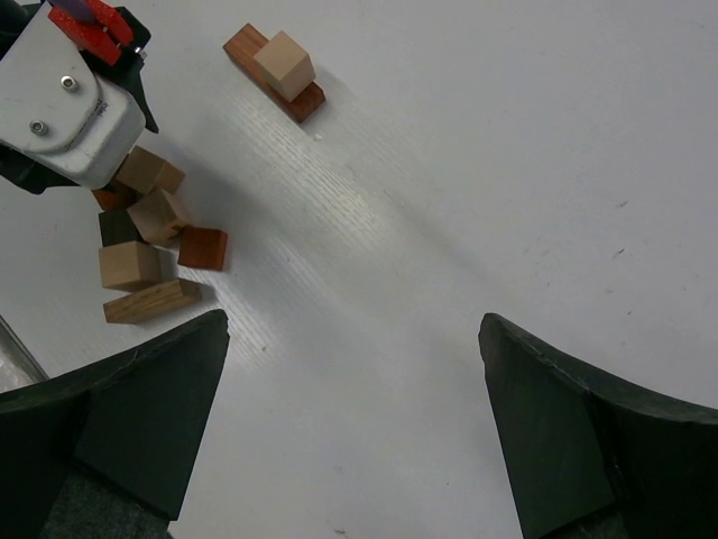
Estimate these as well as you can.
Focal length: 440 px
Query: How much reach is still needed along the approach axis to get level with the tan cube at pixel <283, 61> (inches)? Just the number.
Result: 9.0
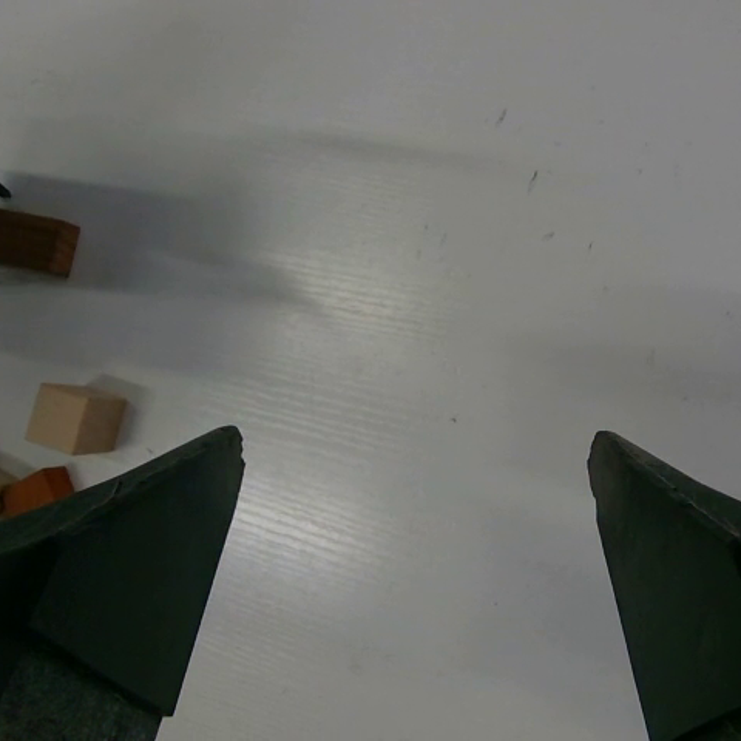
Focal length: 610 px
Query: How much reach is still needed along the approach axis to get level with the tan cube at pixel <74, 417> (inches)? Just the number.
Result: 3.5
